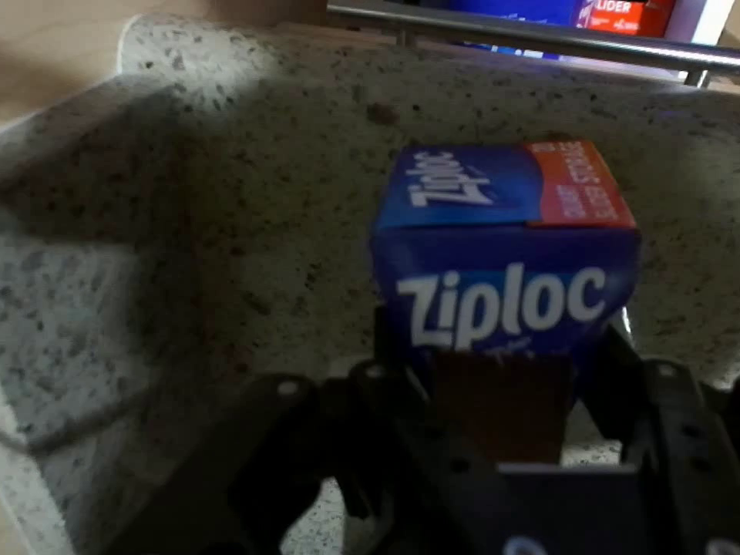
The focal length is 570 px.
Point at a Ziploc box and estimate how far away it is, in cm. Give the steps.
Pixel: (507, 233)
Edges: (371, 249), (639, 246)
Size in the image = √((639 - 371)² + (249 - 246)²) = 268 px
True size ≈ 6.0 cm
Depth = focal length × true size / size in the image = 570 × 6.0 / 268 = 12.8 cm
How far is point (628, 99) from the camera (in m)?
0.18
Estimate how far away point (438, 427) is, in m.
0.10
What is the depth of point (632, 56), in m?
0.24
